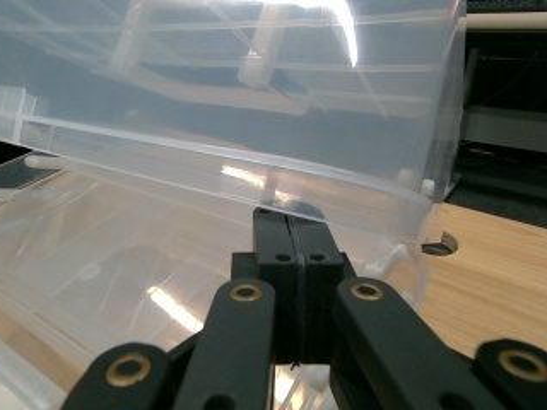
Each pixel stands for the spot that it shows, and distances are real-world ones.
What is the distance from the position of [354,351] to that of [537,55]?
1879 millimetres

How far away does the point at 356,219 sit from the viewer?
9.8cm

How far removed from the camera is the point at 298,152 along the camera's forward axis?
119 mm

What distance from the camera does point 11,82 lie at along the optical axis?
0.19m

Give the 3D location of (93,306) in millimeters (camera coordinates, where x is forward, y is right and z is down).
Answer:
(236, -118, 67)

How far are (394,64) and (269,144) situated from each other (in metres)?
0.04

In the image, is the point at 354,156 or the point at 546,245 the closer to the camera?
the point at 354,156

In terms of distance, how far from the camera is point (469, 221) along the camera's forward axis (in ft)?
1.41

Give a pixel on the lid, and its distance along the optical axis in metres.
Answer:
(217, 94), 0.140 metres

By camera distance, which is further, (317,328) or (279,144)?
(279,144)

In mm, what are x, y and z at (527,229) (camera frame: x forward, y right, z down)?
(412, 272, 27)

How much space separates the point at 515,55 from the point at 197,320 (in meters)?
1.78

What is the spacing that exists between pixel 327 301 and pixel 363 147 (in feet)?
0.15

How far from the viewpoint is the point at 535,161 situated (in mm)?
1779

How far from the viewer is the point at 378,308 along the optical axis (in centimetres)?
7.0

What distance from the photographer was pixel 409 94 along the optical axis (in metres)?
0.10

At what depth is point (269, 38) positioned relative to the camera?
130 mm

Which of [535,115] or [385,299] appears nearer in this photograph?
[385,299]
